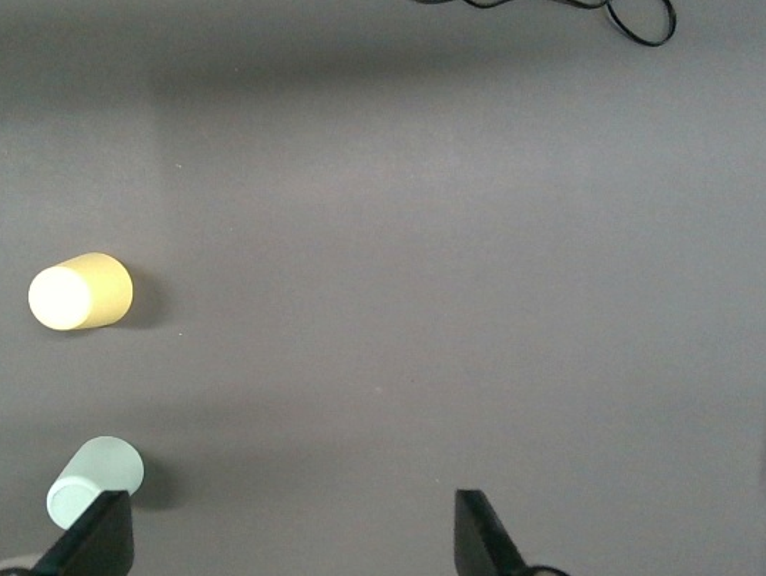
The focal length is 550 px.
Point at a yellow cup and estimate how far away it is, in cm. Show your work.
Pixel: (81, 292)
Edges: (31, 311), (130, 278)
Size in pixels = sqrt((130 - 31)^2 + (311 - 278)^2) = 104 px
Real size: about 10.0 cm
Depth = focal length * real size / size in pixels = 550 * 10.0 / 104 = 52.9 cm
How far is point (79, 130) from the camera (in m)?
0.546
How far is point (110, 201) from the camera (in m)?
0.556
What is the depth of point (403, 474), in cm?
60.1
